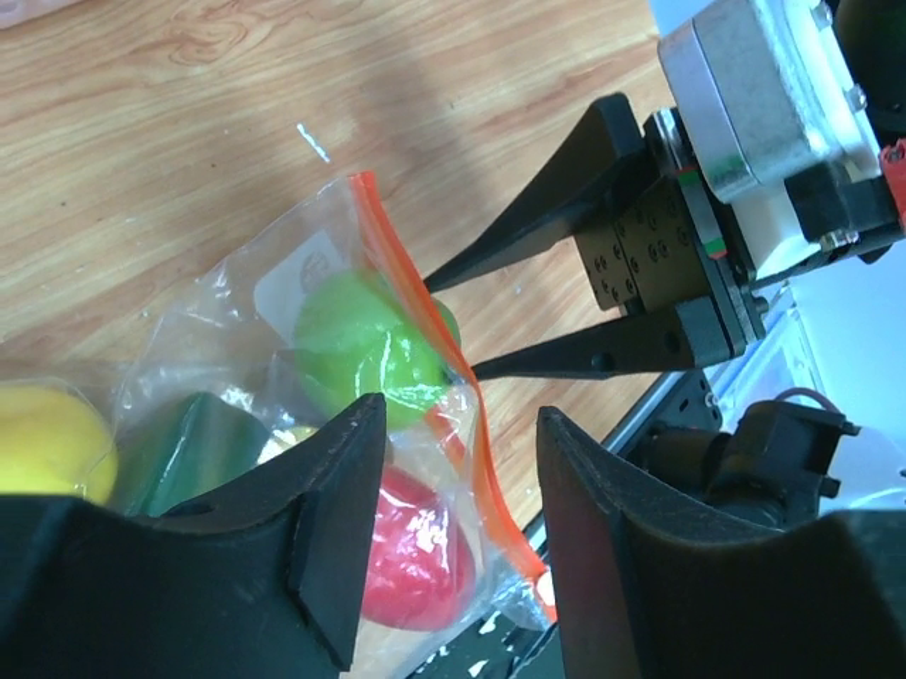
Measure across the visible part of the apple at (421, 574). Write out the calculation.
True size ≈ 6.1 cm
Edges: (413, 629), (434, 491)
Size in the image = sqrt((434 - 413)^2 + (629 - 491)^2) = 140 px
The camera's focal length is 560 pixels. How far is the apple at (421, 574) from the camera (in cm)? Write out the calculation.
Depth = focal length * true size / size in the image = 560 * 6.1 / 140 = 24.4 cm
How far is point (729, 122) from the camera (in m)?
0.12
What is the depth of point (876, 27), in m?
0.16
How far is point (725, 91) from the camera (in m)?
0.12
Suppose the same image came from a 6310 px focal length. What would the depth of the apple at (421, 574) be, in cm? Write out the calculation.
Depth = focal length * true size / size in the image = 6310 * 6.1 / 140 = 274.9 cm
